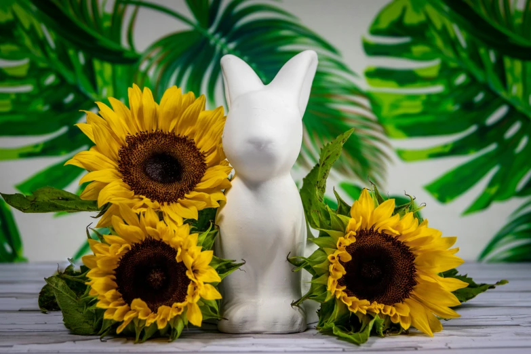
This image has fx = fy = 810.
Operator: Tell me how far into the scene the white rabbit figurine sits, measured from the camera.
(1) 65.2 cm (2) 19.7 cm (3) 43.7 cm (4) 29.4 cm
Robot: 1
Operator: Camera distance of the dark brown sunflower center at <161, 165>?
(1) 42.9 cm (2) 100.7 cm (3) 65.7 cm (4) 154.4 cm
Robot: 3
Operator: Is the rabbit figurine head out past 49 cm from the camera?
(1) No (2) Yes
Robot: 2
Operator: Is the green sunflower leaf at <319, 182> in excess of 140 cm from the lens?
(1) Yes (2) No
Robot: 2
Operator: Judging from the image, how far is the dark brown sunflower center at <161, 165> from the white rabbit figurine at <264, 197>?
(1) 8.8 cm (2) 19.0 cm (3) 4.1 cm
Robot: 1
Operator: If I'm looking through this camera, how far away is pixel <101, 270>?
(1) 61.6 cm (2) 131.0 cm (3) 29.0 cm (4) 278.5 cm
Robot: 1
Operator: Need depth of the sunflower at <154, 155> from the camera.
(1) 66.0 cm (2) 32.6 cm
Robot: 1
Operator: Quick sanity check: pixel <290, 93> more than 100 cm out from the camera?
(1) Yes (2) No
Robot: 2
